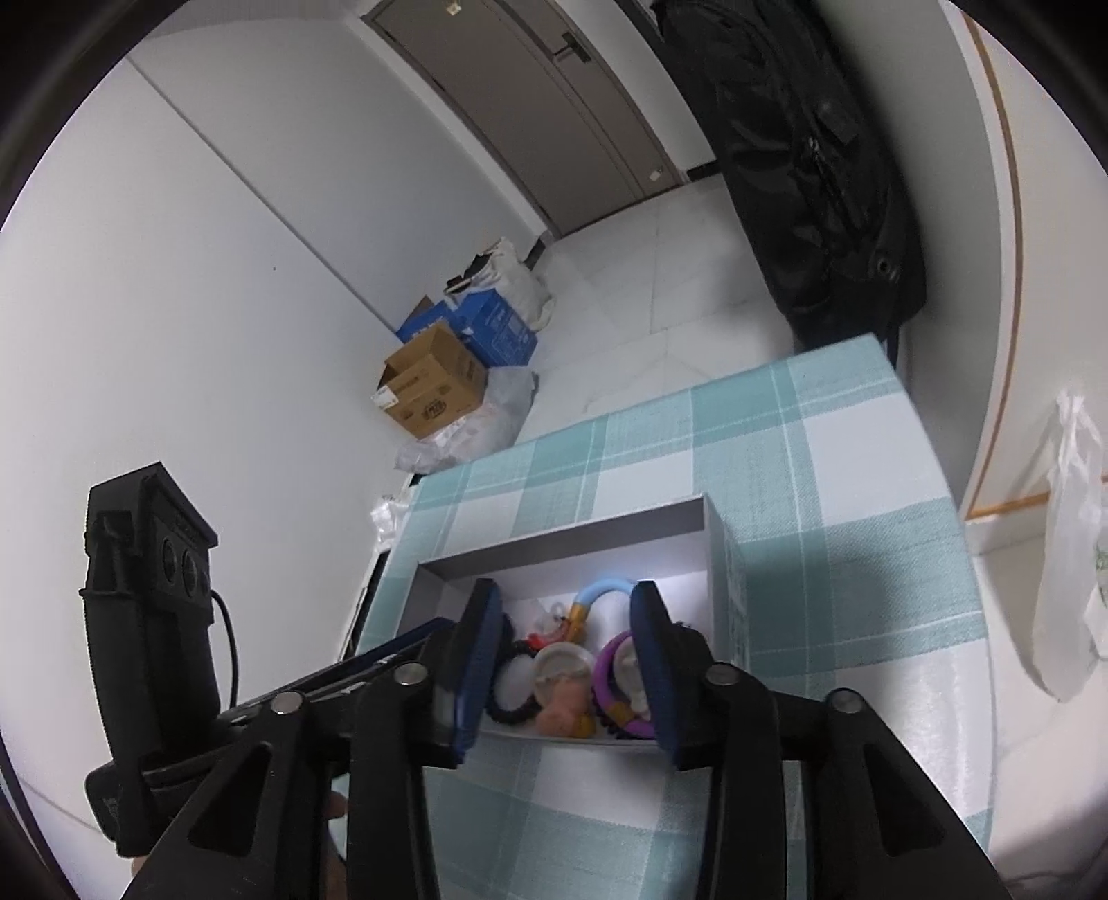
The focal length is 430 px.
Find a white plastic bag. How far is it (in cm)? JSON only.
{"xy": [490, 429], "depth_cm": 111.5}
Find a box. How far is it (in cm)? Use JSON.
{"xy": [433, 382], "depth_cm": 108.2}
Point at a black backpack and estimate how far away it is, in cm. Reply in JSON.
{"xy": [821, 201], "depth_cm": 24.2}
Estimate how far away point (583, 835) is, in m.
0.151
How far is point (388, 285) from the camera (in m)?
1.292
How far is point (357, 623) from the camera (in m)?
0.990
